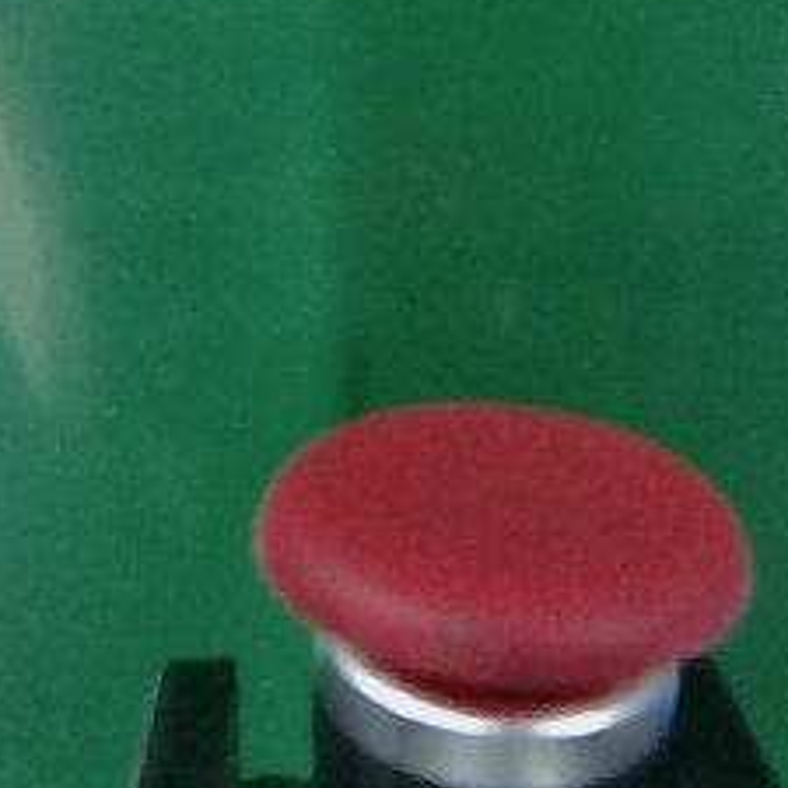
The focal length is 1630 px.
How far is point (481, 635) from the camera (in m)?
0.126
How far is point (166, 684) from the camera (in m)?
0.152
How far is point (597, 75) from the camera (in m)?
0.172
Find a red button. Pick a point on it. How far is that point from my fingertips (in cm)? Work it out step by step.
Where the fingertips would meet: at (435, 758), depth ≈ 16.0 cm
Red button: at (506, 555), depth ≈ 13.3 cm
Forward = object depth - fingertip depth = 13.3 - 16.0 = -2.7 cm
Right of the fingertips ≈ 0.4 cm
Down from the fingertips ≈ -2.6 cm
Distance = √(forward² + right² + down²) = √((-2.7)² + 0.4² + (-2.6)²) = 3.8 cm
